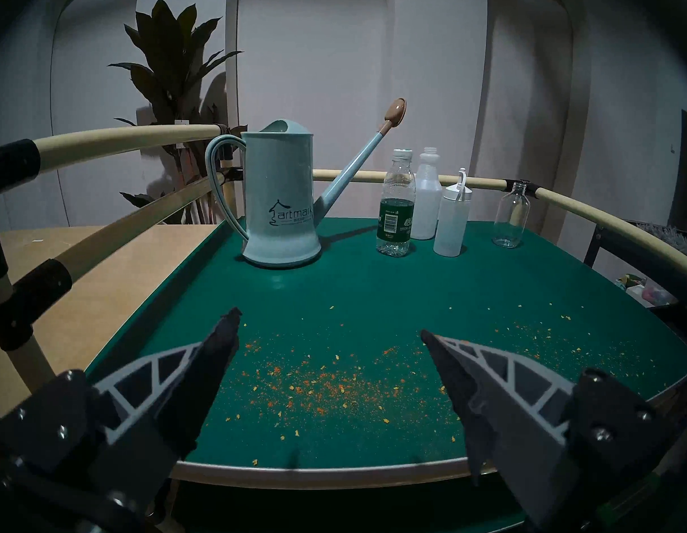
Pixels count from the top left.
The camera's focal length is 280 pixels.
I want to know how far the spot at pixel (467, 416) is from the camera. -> 0.082 metres.
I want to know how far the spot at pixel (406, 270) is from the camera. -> 0.463 metres.
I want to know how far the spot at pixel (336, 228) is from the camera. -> 0.639 metres.
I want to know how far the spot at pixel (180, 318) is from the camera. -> 0.316 metres.
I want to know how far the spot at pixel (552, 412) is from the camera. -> 0.060 metres.
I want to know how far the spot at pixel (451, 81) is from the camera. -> 1.302 metres.
